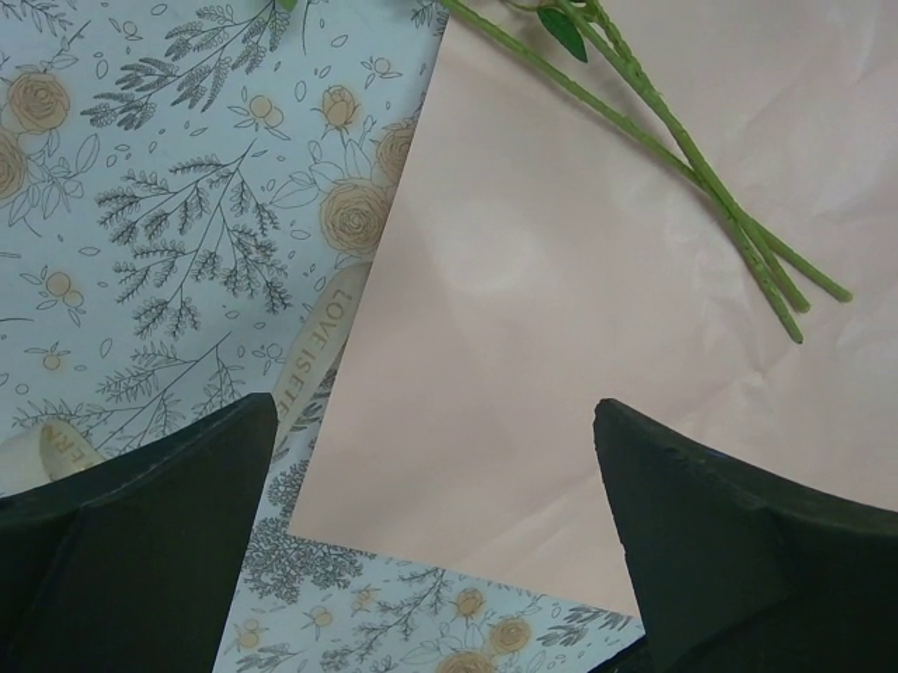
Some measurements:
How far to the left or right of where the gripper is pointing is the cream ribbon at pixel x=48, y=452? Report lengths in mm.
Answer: 206 mm left, approximately.
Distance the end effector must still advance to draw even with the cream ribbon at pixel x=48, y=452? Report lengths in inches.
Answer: About 2.2 in, forward only.
